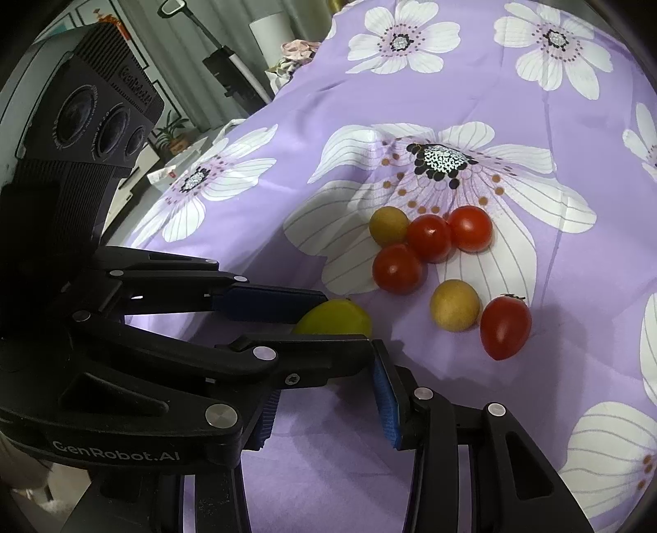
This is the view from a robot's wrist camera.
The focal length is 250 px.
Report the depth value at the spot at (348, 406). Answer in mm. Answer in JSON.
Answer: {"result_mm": 114}
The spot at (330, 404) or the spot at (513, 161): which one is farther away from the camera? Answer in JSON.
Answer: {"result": "spot at (513, 161)"}
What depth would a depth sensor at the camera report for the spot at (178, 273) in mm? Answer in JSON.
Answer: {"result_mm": 102}
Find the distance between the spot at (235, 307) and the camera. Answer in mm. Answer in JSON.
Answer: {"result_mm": 112}
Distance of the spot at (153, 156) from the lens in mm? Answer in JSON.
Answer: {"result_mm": 1403}
